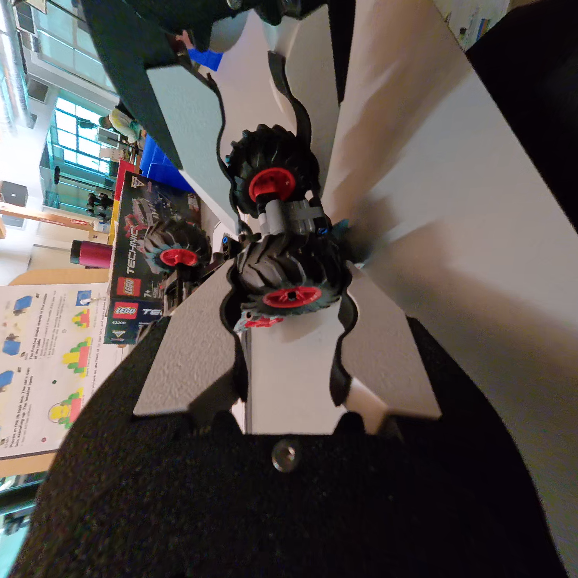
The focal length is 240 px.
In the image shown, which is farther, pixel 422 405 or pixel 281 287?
pixel 281 287

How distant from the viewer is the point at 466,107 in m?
0.136

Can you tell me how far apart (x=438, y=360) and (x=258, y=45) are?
0.513 metres

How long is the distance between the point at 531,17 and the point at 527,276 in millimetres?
215

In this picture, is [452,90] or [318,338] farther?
[318,338]

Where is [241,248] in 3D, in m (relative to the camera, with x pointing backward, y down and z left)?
(-0.191, -0.032, 0.037)

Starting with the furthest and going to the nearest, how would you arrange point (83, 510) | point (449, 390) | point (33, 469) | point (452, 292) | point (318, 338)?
point (33, 469), point (318, 338), point (452, 292), point (449, 390), point (83, 510)

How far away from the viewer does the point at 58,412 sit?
40.0cm

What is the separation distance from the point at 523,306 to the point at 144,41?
0.185 metres

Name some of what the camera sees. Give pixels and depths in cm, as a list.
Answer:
- maroon bottle (90,253): 57.3 cm
- lego box (134,269): 39.5 cm
- white table (438,219): 14.2 cm
- blue bin (162,169): 48.4 cm

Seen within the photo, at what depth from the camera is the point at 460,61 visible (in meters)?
0.141

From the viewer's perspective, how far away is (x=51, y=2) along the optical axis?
2.362 metres

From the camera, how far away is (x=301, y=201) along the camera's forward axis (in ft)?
0.485

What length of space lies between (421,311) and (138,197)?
1.654ft

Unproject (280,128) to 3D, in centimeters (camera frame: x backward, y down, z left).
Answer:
(-14.0, -9.3, 0.5)

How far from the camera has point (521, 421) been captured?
0.345 ft

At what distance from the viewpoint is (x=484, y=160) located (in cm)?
12.7

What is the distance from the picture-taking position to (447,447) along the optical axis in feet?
0.181
